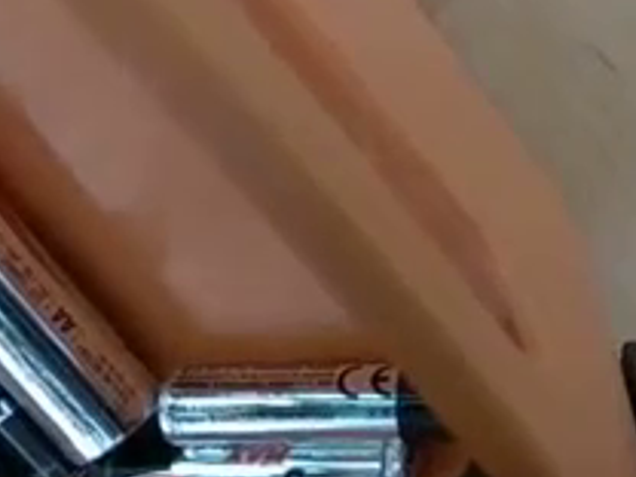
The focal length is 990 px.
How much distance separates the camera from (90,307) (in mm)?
149

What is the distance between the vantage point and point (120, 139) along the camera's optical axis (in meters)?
0.147

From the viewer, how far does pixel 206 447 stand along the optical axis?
5.73 inches

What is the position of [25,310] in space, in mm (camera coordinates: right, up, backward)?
(-38, -10, -144)

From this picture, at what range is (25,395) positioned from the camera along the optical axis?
144mm

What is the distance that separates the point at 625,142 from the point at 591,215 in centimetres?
1.2

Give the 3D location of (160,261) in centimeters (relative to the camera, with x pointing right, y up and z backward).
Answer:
(-2.2, -0.3, -15.0)

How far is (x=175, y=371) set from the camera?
0.498ft

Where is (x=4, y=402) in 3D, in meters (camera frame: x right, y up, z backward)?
(-0.041, -0.022, -0.146)

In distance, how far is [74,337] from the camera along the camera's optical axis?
0.145 meters

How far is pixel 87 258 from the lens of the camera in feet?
0.501

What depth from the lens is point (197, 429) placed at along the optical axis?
0.145 m

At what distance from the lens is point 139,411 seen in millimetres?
146
